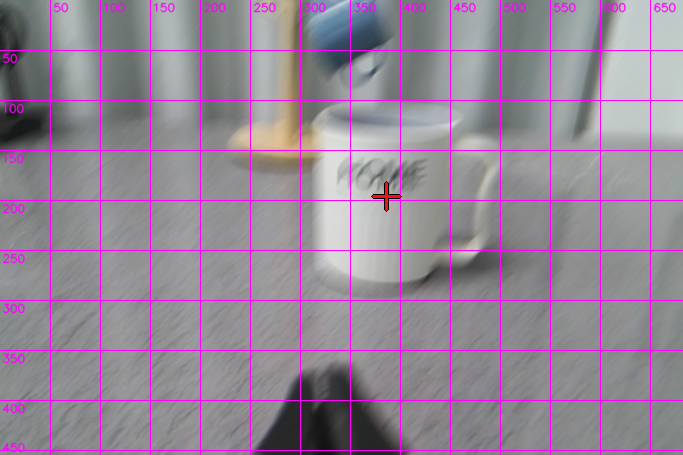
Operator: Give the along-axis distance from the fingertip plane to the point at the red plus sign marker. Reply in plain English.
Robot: The point at the red plus sign marker is 0.198 metres ahead.
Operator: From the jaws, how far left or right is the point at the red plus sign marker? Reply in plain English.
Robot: It's 0.036 metres right.
